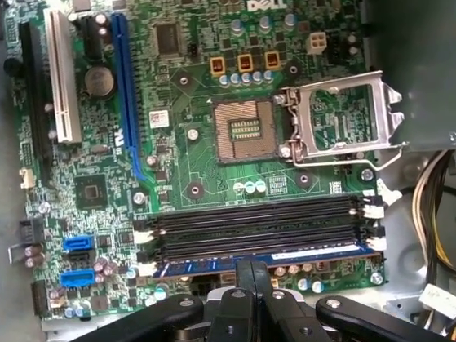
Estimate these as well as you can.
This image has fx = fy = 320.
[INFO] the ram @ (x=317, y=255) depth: 7.6 inches
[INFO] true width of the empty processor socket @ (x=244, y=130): 1.5 inches
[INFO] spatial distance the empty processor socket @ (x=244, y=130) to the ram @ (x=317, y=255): 3.7 inches
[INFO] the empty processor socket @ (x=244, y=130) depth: 8.6 inches
